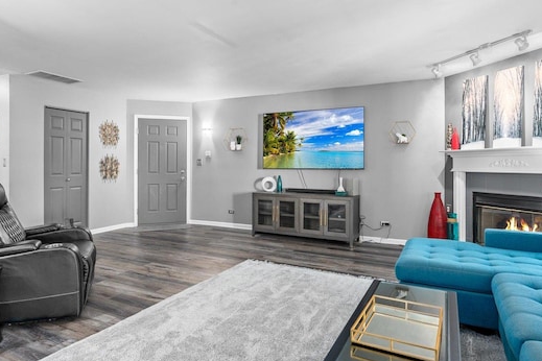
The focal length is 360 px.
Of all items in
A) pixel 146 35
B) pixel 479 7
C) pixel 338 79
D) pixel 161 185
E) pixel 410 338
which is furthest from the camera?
pixel 161 185

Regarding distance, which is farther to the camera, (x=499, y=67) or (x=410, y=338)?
(x=499, y=67)

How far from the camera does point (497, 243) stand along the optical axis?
3054 mm

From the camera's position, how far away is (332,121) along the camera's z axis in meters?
5.55

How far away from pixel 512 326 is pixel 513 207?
3.02 m

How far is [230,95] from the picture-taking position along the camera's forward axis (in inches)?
241

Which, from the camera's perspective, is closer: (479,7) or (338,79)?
(479,7)

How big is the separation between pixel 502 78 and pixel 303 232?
3147 millimetres

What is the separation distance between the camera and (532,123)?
12.6ft

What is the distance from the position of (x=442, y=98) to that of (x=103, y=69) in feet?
14.8

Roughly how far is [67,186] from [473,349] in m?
5.57

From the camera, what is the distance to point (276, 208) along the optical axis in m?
5.61

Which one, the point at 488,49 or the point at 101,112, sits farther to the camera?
the point at 101,112

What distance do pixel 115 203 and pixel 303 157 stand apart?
340 centimetres

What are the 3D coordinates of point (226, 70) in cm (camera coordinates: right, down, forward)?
(-58, -141, 450)

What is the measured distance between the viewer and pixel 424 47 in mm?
3682

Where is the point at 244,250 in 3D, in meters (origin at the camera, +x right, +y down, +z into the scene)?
(-0.35, 0.94, 4.74)

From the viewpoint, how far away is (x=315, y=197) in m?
5.29

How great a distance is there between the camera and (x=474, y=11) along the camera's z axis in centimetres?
287

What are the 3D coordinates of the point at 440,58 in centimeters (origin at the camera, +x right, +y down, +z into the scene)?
(190, -137, 406)

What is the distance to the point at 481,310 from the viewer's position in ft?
7.94

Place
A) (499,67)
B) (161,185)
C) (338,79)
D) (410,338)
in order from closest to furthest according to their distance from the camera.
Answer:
(410,338) < (499,67) < (338,79) < (161,185)

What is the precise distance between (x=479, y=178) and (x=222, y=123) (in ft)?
13.5
